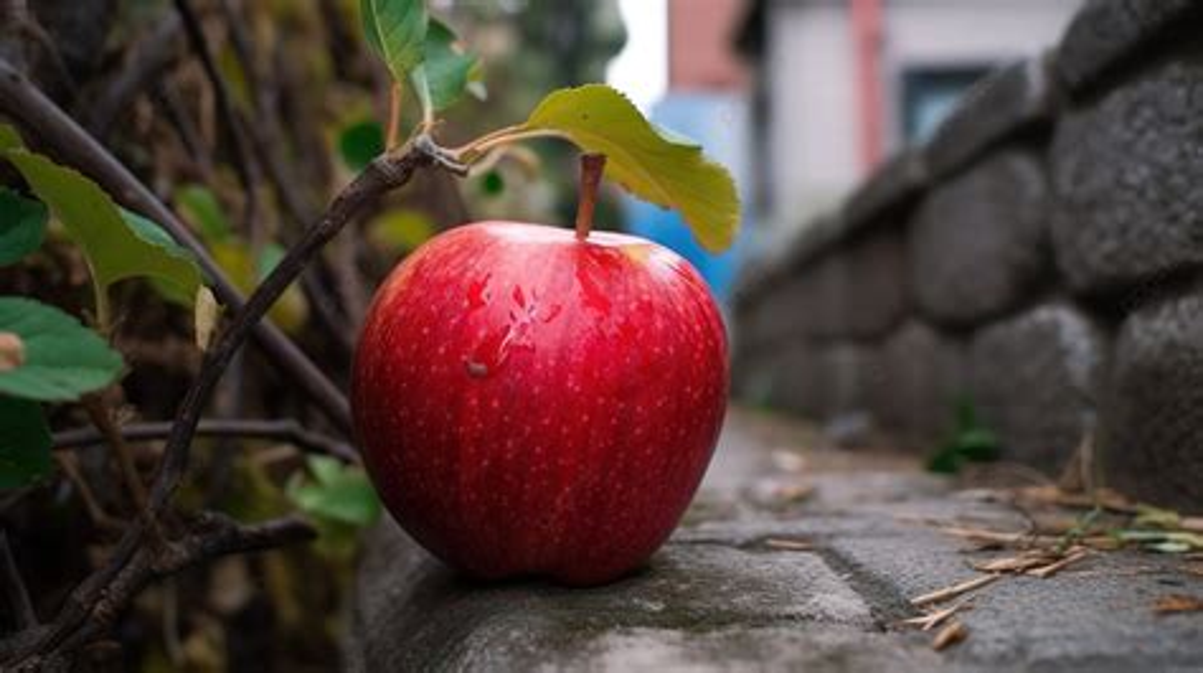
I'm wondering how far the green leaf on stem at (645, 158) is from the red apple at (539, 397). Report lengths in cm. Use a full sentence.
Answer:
The vector from the red apple at (539, 397) to the green leaf on stem at (645, 158) has a length of 5.6 cm.
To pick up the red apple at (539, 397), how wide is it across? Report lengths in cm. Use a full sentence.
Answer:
Width-wise, the red apple at (539, 397) comes in at 7.8 cm.
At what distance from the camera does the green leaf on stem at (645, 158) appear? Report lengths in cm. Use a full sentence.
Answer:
Along the camera's viewing axis, the green leaf on stem at (645, 158) is 37.2 cm out.
